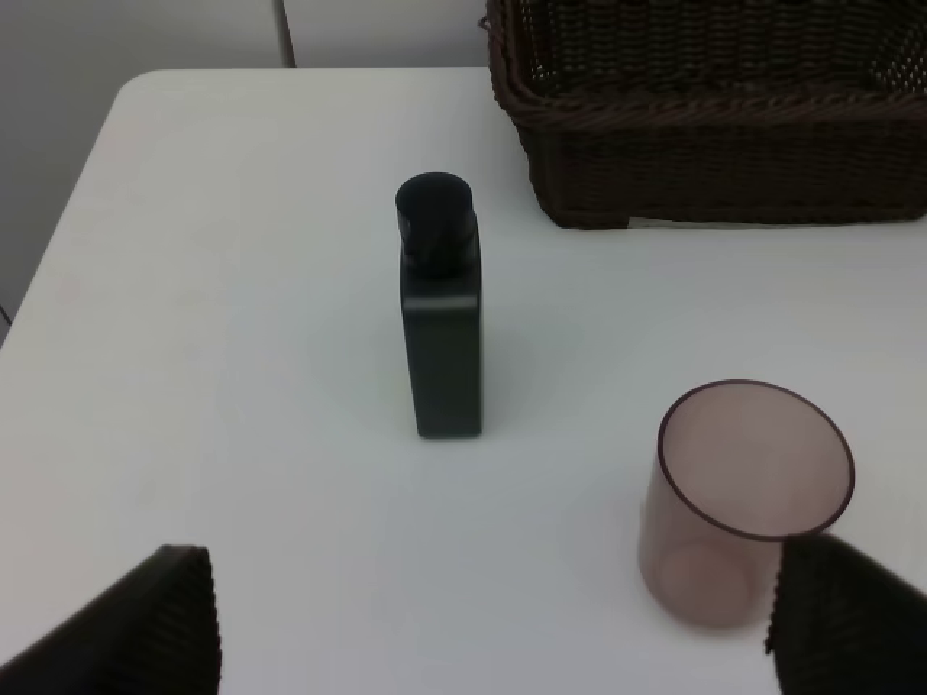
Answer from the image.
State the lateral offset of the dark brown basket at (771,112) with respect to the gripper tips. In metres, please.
0.148 m to the right
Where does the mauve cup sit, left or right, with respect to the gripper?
Right
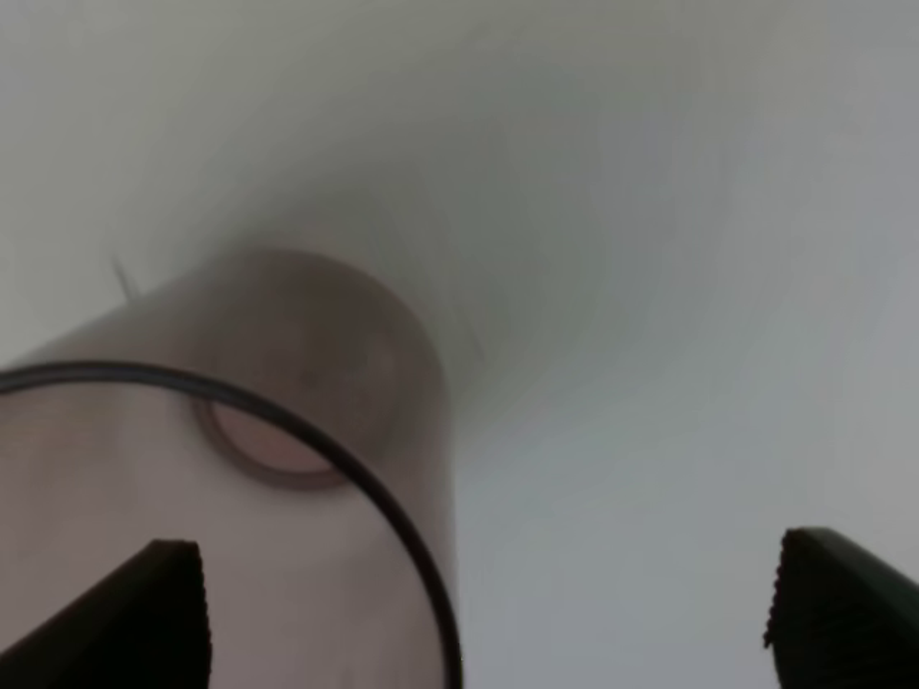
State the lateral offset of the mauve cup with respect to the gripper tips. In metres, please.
0.076 m to the left
